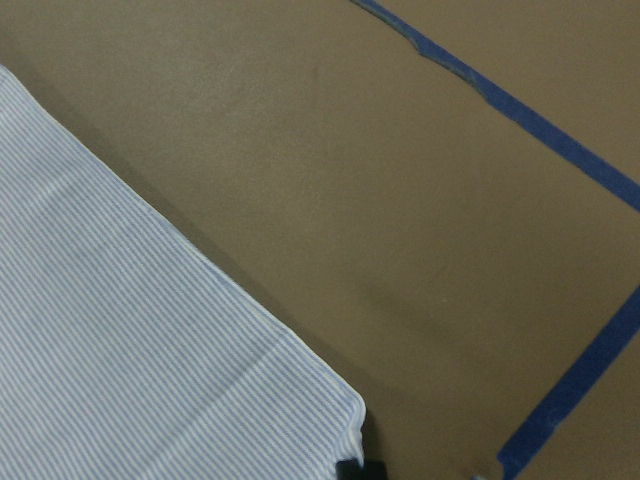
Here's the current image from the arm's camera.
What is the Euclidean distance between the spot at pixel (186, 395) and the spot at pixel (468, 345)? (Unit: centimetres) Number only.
11.8
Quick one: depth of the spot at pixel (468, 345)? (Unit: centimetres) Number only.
18.6
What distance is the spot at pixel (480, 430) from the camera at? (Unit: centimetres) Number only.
17.7
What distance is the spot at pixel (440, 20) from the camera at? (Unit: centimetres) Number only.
23.0
